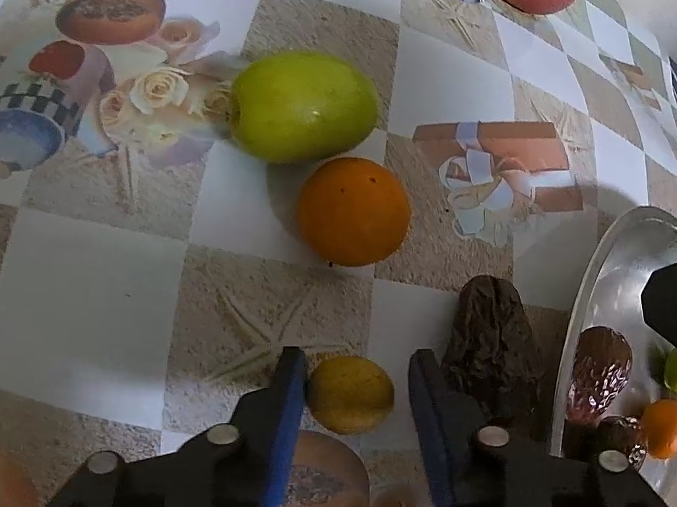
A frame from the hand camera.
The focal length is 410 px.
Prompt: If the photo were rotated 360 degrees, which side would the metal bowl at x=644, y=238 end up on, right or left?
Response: right

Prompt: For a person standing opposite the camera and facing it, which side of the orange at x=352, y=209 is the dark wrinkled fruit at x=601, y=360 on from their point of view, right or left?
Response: left

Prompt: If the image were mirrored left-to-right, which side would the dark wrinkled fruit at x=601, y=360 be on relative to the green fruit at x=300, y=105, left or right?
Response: left

